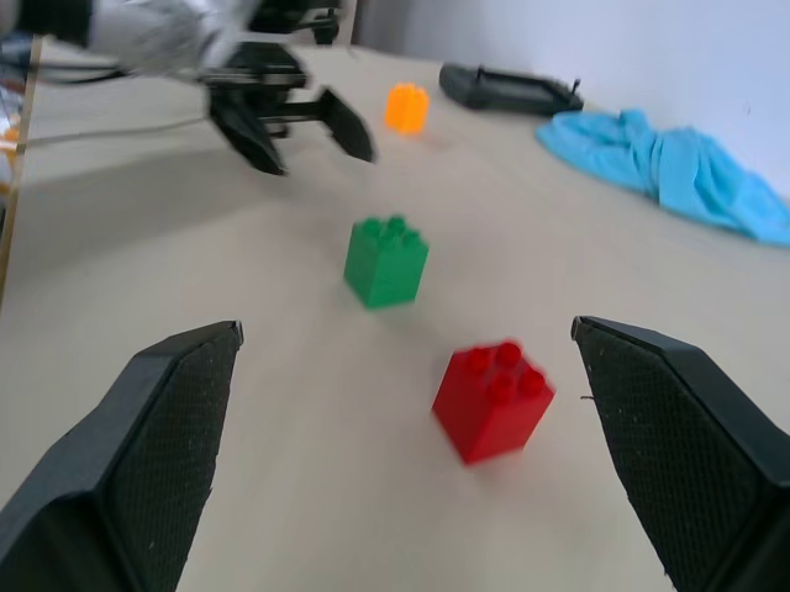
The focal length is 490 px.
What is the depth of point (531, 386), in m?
0.194
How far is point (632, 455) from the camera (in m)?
0.080
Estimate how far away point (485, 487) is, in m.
0.199
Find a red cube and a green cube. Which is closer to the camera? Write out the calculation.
Red cube: at (491, 401), depth ≈ 18.9 cm
Green cube: at (388, 252), depth ≈ 25.6 cm
Compare the depths: 18.9 < 25.6
Closer: red cube
